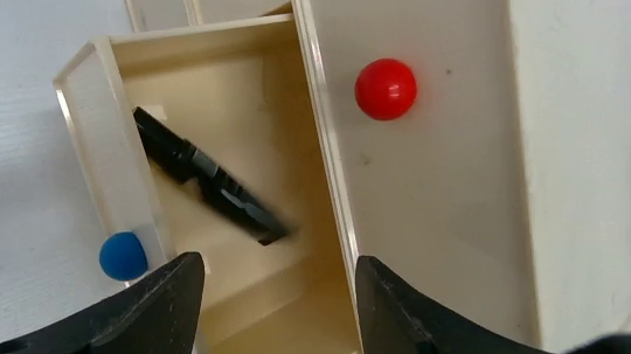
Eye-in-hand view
**Question:** After swapping the blue knob at pixel (123,255) with the red knob at pixel (385,89), is the red knob at pixel (385,89) on the left or right side of the blue knob at pixel (123,255), as seen by the camera?
A: right B: left
**Answer:** B

**Question:** If you widened the canvas to add room next to the red knob at pixel (385,89) on the side away from the black tube, which edge would you extend, left or right?
A: left B: right
**Answer:** B

**Question:** Sweeping your gaze up the frame from its lower edge, which would you notice first, the red knob at pixel (385,89) or the black tube?
A: the red knob B: the black tube
**Answer:** B

**Question:** Which vertical edge of the picture, right or left, is furthest from the black tube?
A: left B: right
**Answer:** B

**Question:** If someone blew on the blue knob at pixel (123,255) from the side facing away from the middle of the photo, which way would it drift in the image, left or right?
A: right B: left
**Answer:** A

